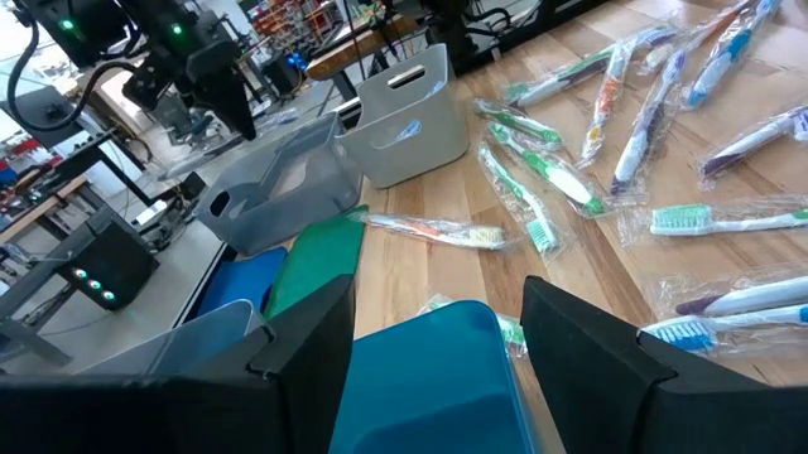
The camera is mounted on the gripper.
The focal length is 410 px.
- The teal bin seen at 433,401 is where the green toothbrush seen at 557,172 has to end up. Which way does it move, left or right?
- left
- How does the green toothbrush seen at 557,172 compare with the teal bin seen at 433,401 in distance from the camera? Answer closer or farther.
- farther
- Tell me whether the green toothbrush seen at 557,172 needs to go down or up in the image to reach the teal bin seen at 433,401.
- down
